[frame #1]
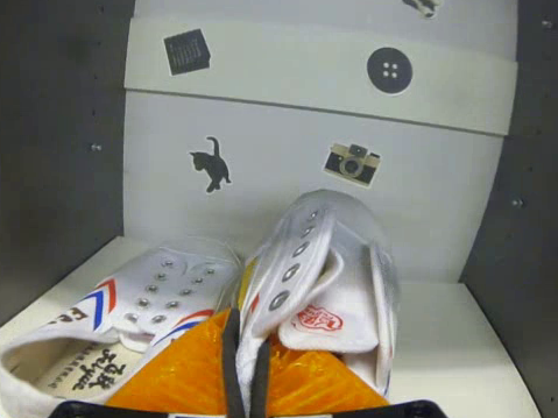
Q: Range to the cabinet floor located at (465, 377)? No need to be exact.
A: approx. 0.21 m
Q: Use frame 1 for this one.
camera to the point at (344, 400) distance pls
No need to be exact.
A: approx. 0.09 m
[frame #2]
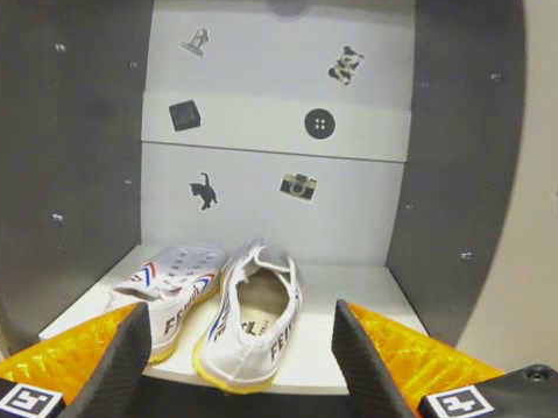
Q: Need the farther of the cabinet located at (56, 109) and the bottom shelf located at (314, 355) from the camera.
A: the bottom shelf
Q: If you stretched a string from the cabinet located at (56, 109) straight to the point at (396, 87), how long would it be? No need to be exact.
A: approx. 0.38 m
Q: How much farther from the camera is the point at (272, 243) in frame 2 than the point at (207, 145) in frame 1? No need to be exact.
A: 0.18 m
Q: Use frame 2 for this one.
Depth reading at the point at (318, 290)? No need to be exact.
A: approx. 0.43 m
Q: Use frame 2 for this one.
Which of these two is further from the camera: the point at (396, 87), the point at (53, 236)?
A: the point at (396, 87)
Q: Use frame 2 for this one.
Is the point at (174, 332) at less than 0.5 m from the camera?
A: yes
